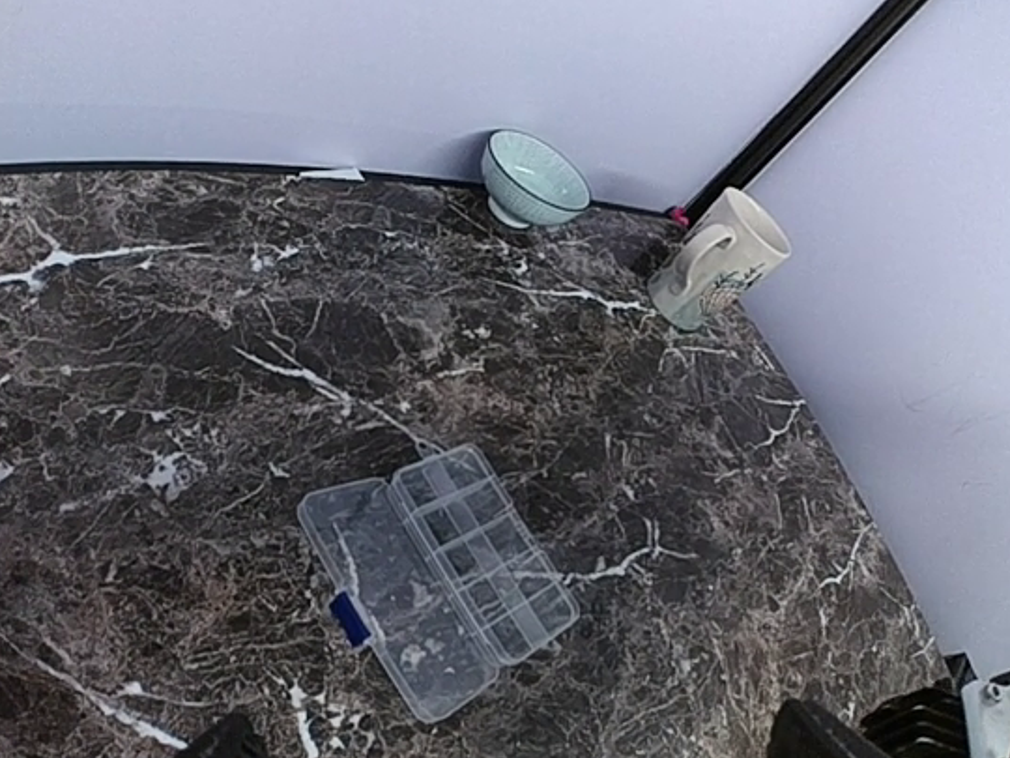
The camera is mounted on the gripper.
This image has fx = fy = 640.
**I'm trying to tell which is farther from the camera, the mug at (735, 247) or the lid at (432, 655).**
The mug

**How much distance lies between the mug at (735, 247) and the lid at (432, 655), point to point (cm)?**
45.4 centimetres

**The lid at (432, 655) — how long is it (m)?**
0.139 metres

